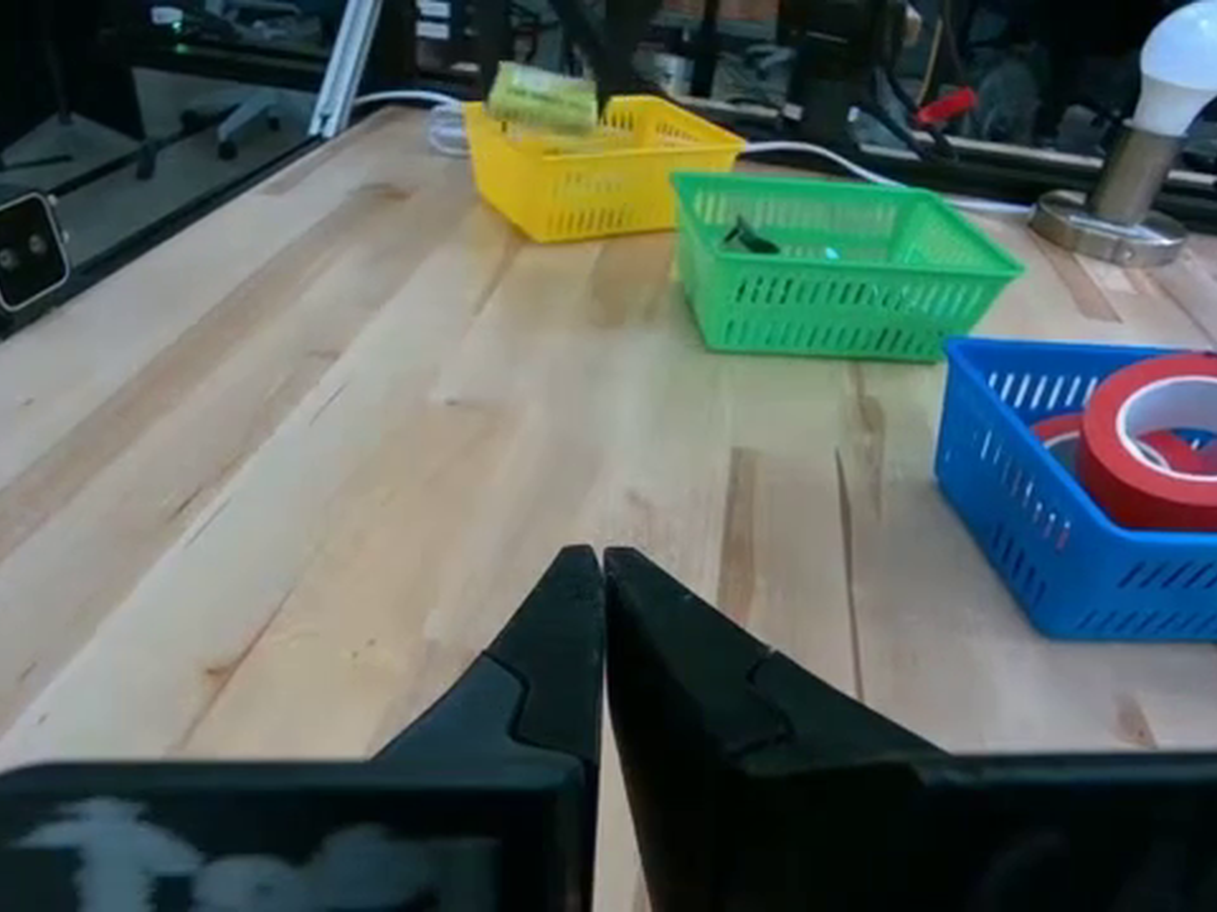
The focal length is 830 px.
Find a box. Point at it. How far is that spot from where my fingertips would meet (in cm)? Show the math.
Where the fingertips would meet: at (620, 595), depth ≈ 10.9 cm
Box: at (543, 100), depth ≈ 49.3 cm
Forward = object depth − fingertip depth = 49.3 − 10.9 = 38.4 cm
Right of the fingertips ≈ -0.8 cm
Down from the fingertips ≈ -23.0 cm
Straight-line distance = √(forward² + right² + down²) = √(38.4² + (-0.8)² + (-23.0)²) = 44.8 cm
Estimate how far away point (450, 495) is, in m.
0.307
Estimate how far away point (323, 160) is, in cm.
58.9
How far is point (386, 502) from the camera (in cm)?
30.1
